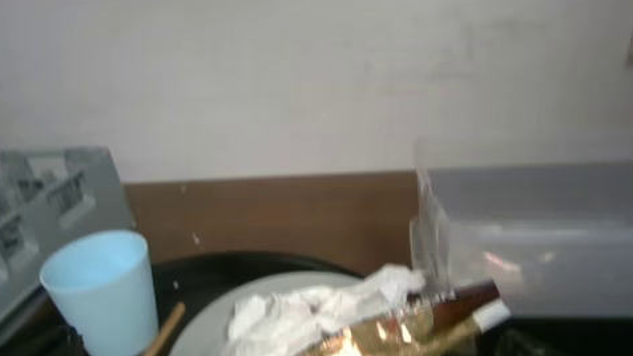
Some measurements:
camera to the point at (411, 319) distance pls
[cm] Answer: ~27.5 cm.
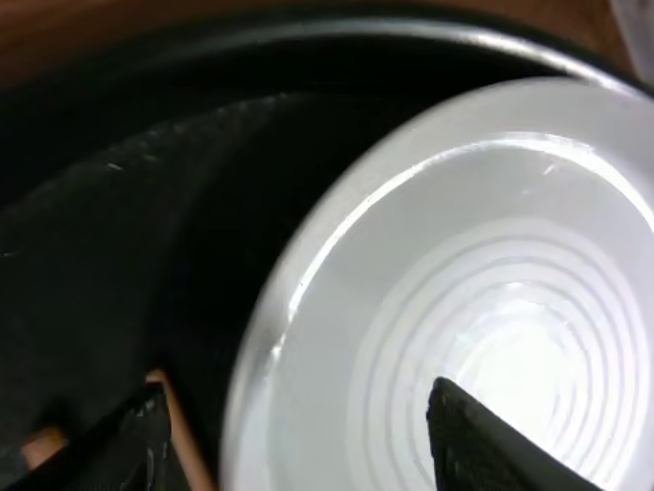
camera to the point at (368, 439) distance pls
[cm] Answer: ~13.6 cm.
